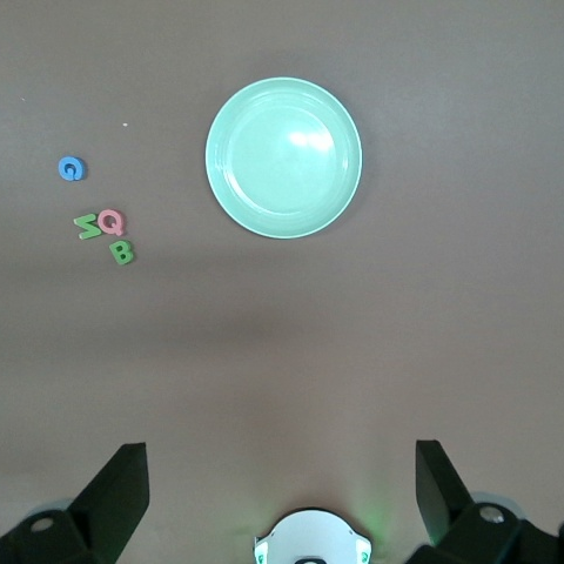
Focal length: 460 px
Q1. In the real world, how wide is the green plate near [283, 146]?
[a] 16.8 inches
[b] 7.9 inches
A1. [b]

